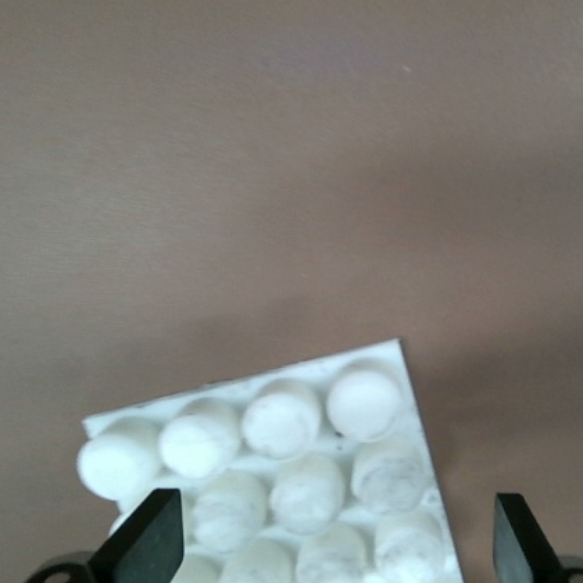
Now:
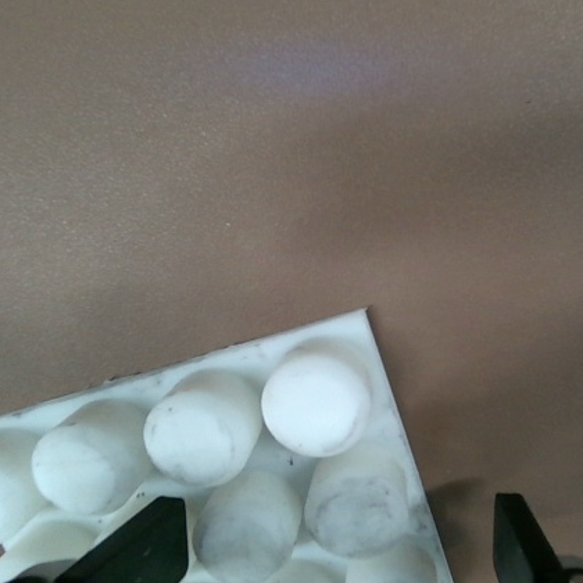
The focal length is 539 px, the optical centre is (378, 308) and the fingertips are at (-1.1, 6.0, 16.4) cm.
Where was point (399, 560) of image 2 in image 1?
[418, 518]
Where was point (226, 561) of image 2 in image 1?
[295, 516]
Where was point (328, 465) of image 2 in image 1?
[370, 449]
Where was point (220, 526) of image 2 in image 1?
[291, 490]
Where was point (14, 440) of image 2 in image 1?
[141, 425]
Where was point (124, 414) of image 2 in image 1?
[223, 408]
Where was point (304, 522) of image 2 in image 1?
[349, 490]
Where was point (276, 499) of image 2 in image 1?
[328, 473]
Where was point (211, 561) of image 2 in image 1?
[284, 516]
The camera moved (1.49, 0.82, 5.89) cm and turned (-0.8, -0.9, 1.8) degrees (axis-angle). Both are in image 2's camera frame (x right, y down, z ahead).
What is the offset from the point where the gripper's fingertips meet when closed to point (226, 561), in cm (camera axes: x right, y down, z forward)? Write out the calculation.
Match in image 1: (295, 516)
Lens distortion: small
With the camera's turn undone = (295, 516) rotated by (0.8, 0.9, -1.8) degrees = (310, 509)
Disparity in x = 310 − 226 = 84 px
Pixels from centre = 310 − 378 = -68 px
Depth = (focal length × move right − pixels from centre × move ahead) / disparity = (539 × 1.49 − (-68) × 5.89) / 84 = (803.11 − (-400.52)) / 84 = 1203.63 / 84 = 14.3 cm
Right of the camera = (x − centre x) × depth / focal length = (226 − 378) × 14.3 / 539 = -4.0 cm
Down from the camera = (y − centre y) × depth / focal length = (561 − 308) × 14.3 / 539 = 6.7 cm
From the fingertips = (right, down, depth) − fingertips = (-4.0, 6.7, 14.3) − (-1.1, 6.0, 16.4) = (-2.9, 0.7, -2.1) cm
Between the fingers? maybe
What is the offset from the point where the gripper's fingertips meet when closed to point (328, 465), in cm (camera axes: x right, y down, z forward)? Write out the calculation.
Match in image 1: (370, 449)
Lens distortion: small
With the camera's turn undone = (370, 449) rotated by (0.8, 0.9, -1.8) degrees = (383, 441)
Disparity in x = 383 − 328 = 55 px
Pixels from centre = 383 − 378 = 5 px
Depth = (focal length × move right − pixels from centre × move ahead) / disparity = (539 × 1.49 − 5 × 5.89) / 55 = (803.11 − 29.45) / 55 = 773.66 / 55 = 14.1 cm
Right of the camera = (x − centre x) × depth / focal length = (328 − 378) × 14.1 / 539 = -1.3 cm
Down from the camera = (y − centre y) × depth / focal length = (465 − 308) × 14.1 / 539 = 4.1 cm
From the fingertips = (right, down, depth) − fingertips = (-1.3, 4.1, 14.1) − (-1.1, 6.0, 16.4) = (-0.2, -1.9, -2.3) cm
Between the fingers? no
